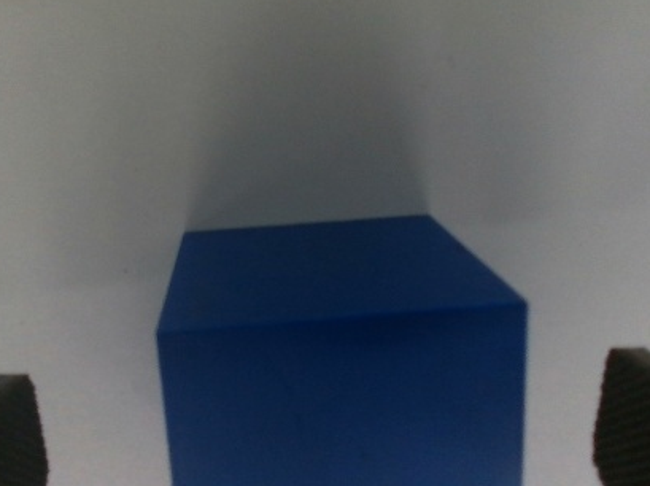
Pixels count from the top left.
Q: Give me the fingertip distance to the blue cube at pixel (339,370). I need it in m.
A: 0.015 m
